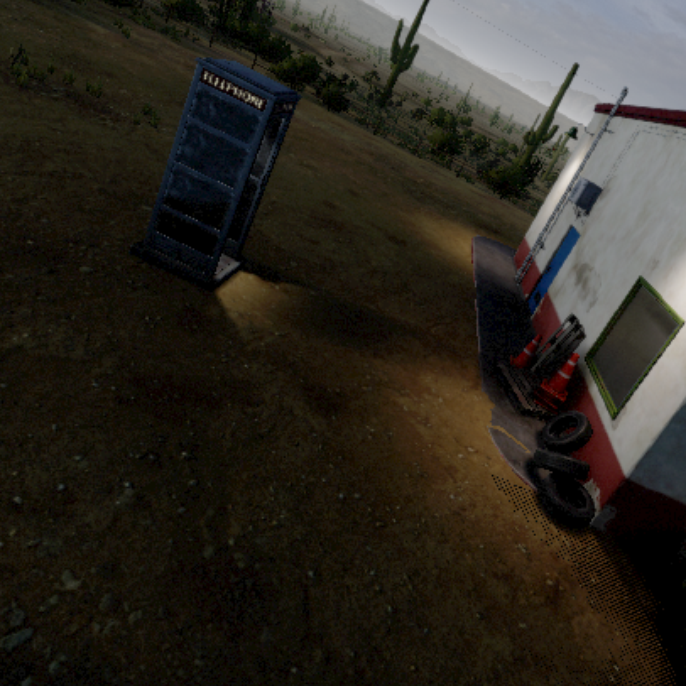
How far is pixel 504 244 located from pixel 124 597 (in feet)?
51.6

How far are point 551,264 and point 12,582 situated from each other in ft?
37.4

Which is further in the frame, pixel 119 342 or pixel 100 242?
pixel 100 242

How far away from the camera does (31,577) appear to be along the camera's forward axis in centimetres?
387

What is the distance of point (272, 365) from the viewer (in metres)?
6.69

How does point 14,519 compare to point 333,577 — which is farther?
point 333,577

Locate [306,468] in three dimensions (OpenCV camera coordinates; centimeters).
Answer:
(-31, 118, 548)

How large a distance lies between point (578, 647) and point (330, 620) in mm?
2353

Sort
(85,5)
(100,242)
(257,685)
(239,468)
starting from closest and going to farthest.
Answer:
1. (257,685)
2. (239,468)
3. (100,242)
4. (85,5)

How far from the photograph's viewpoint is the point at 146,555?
13.9 feet

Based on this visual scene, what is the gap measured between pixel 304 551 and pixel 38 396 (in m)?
2.59

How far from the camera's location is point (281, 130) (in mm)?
7208

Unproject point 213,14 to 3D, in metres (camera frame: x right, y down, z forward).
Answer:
(-11.83, -30.55, 49.19)

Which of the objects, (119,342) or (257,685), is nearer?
(257,685)

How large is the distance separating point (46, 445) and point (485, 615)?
3831mm

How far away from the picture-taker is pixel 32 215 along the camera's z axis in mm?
7368

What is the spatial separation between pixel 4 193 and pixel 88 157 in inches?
95.6

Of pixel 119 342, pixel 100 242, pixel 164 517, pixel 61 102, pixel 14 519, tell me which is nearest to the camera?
pixel 14 519

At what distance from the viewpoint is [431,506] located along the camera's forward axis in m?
5.68

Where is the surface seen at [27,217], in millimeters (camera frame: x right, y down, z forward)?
(-3881, -1628, 7283)

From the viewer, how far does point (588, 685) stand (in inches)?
183

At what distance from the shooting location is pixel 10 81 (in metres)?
11.3

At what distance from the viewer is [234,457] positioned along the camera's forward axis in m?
5.32
